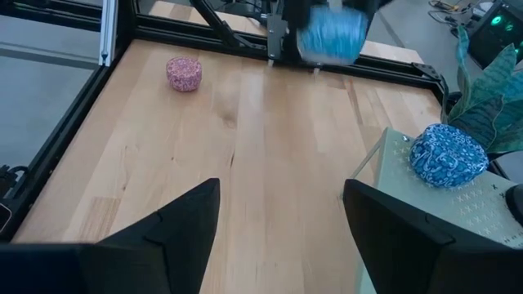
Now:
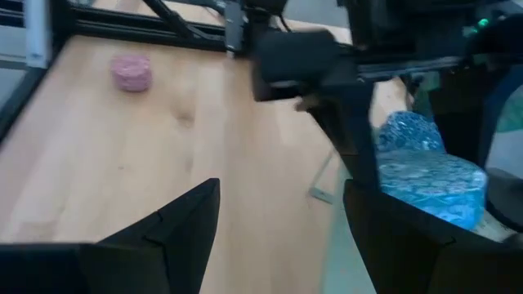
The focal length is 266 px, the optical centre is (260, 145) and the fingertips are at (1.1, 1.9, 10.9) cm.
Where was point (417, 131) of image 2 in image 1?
[454, 143]
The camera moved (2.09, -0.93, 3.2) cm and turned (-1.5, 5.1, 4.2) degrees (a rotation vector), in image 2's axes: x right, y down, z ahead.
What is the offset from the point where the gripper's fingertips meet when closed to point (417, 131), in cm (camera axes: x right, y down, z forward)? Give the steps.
Same point in image 1: (454, 143)
Lens distortion: small
With the camera's turn undone = (454, 143) rotated by (1.5, -5.1, -4.2) degrees = (419, 124)
Disparity in y = 124 - 131 = -7 px, too small to triangulate
Depth ~ 23.8 cm
Right of the camera ~ 14.2 cm
Down from the camera ~ -1.3 cm
From the fingertips = (right, down, depth) - fingertips = (14.2, -1.3, 23.8) - (1.1, 1.9, 10.9) = (13.1, -3.2, 12.9) cm
Between the fingers? no
